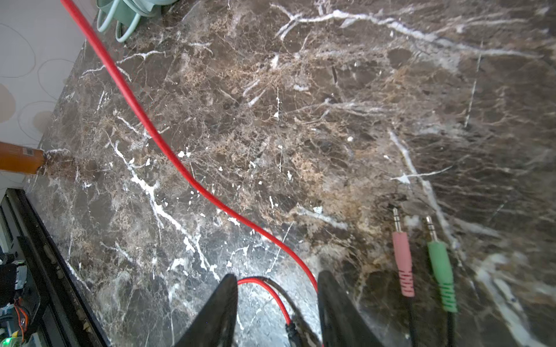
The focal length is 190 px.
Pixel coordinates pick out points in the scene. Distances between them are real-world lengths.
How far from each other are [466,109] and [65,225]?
0.53m

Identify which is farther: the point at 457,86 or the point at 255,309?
the point at 255,309

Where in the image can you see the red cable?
(168, 153)

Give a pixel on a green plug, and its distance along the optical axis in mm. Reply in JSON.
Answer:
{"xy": [441, 266], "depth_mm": 112}

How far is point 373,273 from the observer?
0.13 meters

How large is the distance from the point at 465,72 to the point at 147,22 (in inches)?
18.33

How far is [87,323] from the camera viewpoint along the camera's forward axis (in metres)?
0.26

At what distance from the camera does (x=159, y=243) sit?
22.2cm

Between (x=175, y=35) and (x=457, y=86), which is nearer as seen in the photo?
(x=457, y=86)

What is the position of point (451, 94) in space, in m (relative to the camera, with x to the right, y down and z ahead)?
(0.118, -0.049, 0.133)

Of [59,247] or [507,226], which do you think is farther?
[59,247]

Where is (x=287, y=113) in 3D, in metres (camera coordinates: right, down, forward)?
(0.009, -0.051, 0.185)

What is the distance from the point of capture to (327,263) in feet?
0.47

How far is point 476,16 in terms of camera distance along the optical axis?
13.6cm

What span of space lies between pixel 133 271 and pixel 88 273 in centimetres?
10.1

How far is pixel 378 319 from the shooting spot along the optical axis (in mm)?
124

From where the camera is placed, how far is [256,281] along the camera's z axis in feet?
0.53

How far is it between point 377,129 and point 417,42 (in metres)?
0.07

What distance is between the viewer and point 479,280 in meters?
0.11
